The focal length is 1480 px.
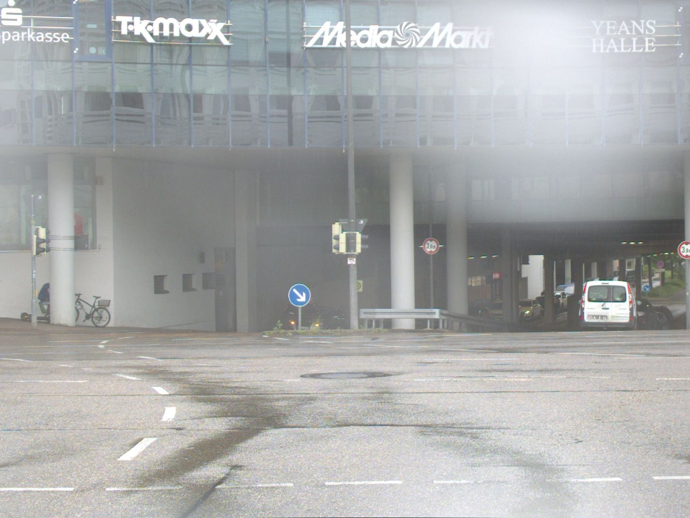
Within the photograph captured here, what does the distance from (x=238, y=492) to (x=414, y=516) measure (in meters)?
1.40

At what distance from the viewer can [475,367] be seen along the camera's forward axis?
2097 centimetres

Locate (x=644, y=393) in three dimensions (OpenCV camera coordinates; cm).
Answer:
(330, 147, 1627)

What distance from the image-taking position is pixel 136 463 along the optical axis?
1101cm

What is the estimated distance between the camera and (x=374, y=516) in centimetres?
840

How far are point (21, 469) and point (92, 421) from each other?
3.30 m

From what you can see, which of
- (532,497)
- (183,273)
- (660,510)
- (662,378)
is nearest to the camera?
(660,510)

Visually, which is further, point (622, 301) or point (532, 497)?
point (622, 301)

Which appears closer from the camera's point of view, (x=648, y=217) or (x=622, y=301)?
(x=622, y=301)

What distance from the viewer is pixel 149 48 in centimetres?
4712

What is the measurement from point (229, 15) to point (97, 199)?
812 centimetres

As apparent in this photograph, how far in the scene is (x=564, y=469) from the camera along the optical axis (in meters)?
10.3

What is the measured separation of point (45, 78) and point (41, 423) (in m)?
31.4

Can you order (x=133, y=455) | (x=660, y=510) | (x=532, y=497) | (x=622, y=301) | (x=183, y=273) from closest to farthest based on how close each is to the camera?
(x=660, y=510), (x=532, y=497), (x=133, y=455), (x=622, y=301), (x=183, y=273)

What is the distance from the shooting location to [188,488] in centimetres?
959

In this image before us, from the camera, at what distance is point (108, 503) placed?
9105 mm

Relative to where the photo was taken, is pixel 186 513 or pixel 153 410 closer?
pixel 186 513

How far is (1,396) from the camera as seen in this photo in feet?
57.1

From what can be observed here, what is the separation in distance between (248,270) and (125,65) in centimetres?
1692

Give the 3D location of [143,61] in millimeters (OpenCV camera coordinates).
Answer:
(-6107, -5967, 44973)

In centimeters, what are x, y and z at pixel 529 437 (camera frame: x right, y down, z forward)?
(152, 146, 1216)

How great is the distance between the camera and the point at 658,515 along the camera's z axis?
8.40m

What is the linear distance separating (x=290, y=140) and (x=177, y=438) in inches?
1341
